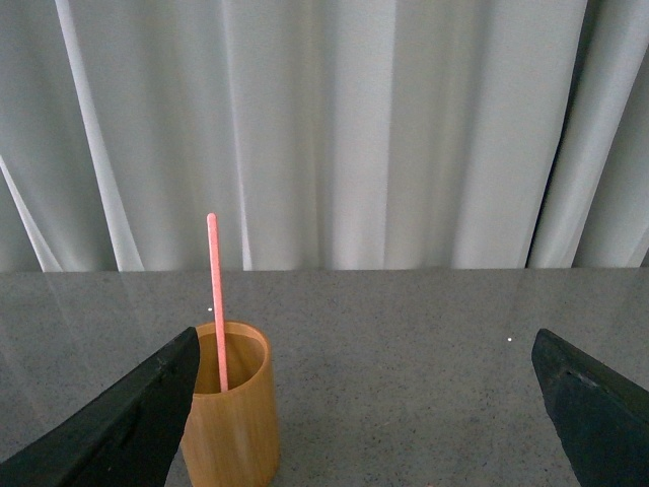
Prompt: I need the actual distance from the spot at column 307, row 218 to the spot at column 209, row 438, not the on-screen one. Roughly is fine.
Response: They're about 15 inches apart.

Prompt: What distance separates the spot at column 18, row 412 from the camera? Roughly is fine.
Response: Approximately 16 inches.

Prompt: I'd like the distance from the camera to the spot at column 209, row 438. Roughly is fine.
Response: 11 inches, roughly.

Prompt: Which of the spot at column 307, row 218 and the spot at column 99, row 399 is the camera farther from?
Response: The spot at column 307, row 218 is further.

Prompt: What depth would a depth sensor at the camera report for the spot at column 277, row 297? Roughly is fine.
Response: I'd say 23 inches.

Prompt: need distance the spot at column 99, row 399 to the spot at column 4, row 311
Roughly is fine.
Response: It's about 25 inches.

